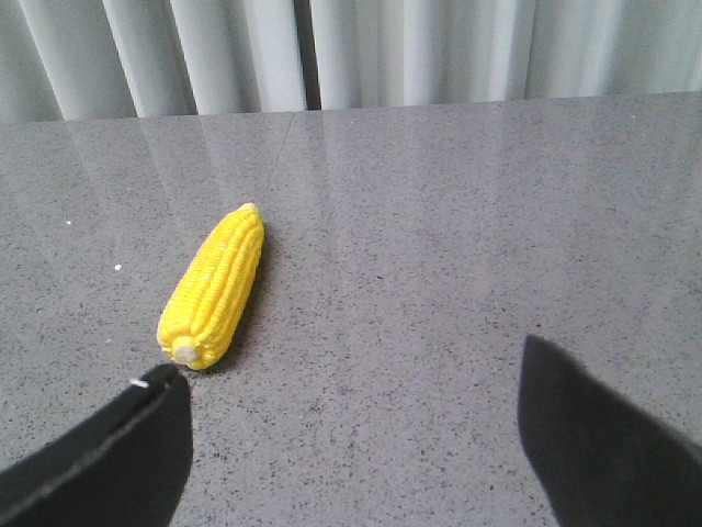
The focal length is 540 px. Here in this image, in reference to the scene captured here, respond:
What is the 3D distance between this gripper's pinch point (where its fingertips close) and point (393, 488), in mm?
207

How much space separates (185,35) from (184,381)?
684 millimetres

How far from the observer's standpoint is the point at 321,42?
69.8 cm

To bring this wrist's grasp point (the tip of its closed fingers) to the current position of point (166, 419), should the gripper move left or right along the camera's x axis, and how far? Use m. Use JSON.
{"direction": "left", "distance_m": 0.037}

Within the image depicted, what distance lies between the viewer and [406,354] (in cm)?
37.4

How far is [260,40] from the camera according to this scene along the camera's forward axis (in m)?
0.698

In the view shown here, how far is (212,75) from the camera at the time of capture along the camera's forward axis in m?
0.735

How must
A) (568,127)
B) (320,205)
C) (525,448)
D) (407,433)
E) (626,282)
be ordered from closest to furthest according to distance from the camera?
(525,448) < (407,433) < (626,282) < (320,205) < (568,127)

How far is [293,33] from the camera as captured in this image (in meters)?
0.693

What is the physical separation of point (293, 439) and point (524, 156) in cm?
40.7

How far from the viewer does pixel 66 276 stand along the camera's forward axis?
0.467 meters

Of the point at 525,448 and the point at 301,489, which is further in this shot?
the point at 301,489

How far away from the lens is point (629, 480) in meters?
0.076

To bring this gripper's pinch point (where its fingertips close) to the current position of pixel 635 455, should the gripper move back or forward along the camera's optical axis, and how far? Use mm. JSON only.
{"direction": "back", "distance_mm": 42}

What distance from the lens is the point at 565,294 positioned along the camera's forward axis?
0.410m

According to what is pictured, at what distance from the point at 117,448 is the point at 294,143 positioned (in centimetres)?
59.7

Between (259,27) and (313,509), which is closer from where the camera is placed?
(313,509)

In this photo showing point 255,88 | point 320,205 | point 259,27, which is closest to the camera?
point 320,205

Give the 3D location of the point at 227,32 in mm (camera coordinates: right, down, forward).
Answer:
(-158, -287, 716)

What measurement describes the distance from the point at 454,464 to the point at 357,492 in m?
0.057

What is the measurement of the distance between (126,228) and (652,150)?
54.5 centimetres

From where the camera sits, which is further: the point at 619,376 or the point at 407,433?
the point at 619,376

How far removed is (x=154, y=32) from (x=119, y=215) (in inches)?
11.91

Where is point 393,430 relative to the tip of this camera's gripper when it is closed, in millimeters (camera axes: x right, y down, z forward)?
(24, 76, 209)

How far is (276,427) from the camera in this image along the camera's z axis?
13.14 inches

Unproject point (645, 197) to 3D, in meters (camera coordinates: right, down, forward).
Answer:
(0.278, -0.050, 0.508)

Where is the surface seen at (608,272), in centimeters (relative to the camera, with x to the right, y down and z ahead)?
(20.4, 1.7, 42.6)
